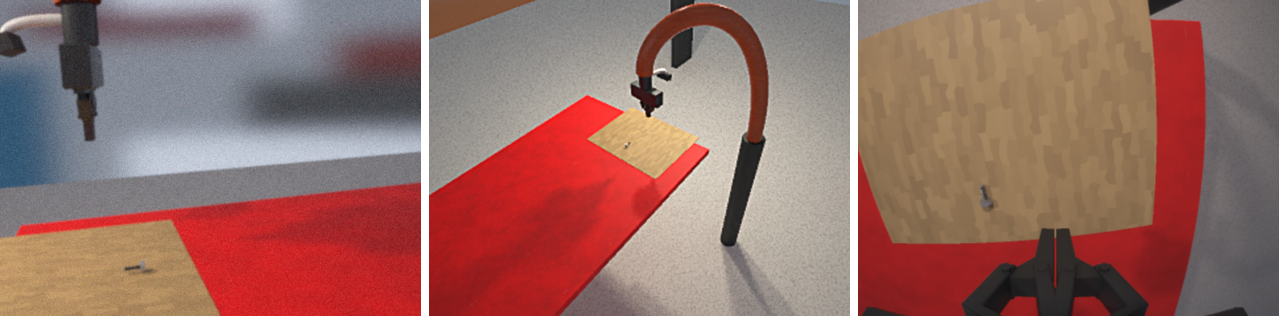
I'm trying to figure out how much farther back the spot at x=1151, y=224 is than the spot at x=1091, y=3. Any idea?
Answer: 3.7 inches more distance.
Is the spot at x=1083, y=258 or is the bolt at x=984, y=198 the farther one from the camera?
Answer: I'd go with the spot at x=1083, y=258.
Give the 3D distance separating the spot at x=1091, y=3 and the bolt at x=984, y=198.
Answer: ~9.7 inches
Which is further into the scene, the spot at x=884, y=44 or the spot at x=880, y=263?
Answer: the spot at x=880, y=263
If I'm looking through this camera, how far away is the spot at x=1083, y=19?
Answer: Its depth is about 9.5 inches.
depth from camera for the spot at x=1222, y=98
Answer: It's roughly 41.6 inches from the lens.
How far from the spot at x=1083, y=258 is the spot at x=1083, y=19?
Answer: The distance is about 11.7 inches.
